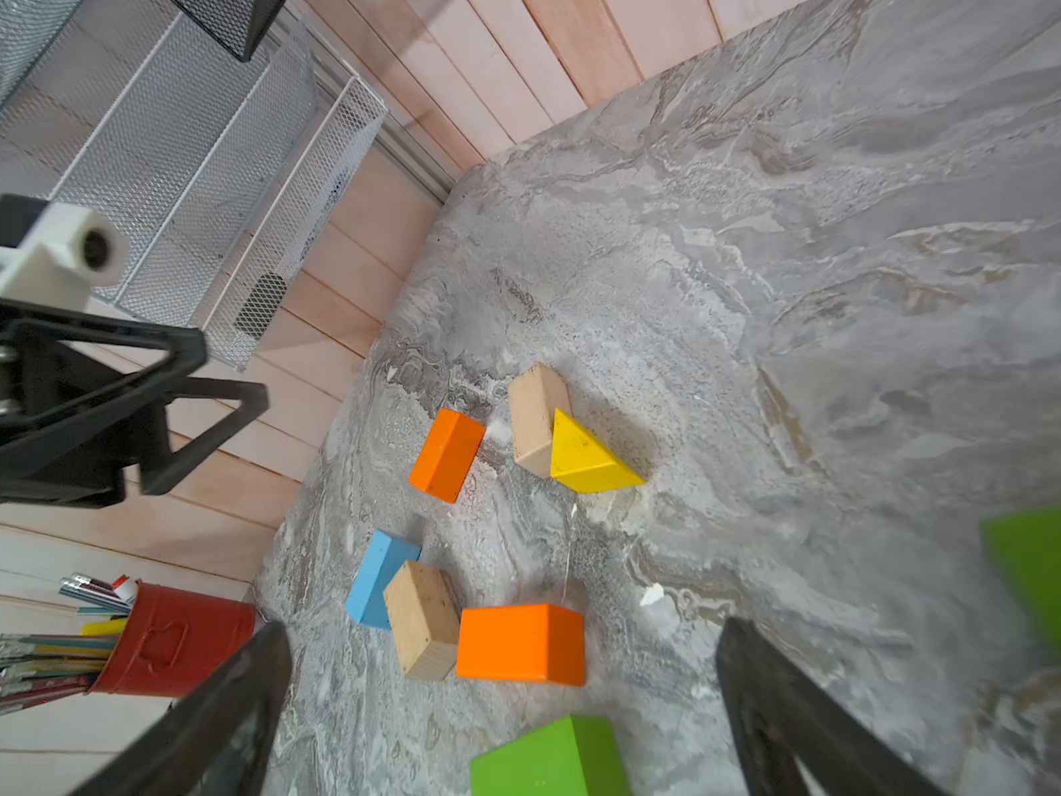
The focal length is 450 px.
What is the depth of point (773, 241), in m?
0.238
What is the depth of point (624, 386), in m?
0.268
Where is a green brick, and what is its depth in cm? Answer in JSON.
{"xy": [565, 761], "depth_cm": 17.1}
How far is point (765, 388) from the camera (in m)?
0.208
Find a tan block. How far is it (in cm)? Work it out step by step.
Pixel: (539, 391)
Opposite edges: (535, 364), (547, 477)
Apparent span = √((547 - 535)² + (477 - 364)²) = 114 px
Physical span ≈ 6.6 cm
Distance = focal length · physical span / apparent span = 450 · 6.6 / 114 = 26.1 cm
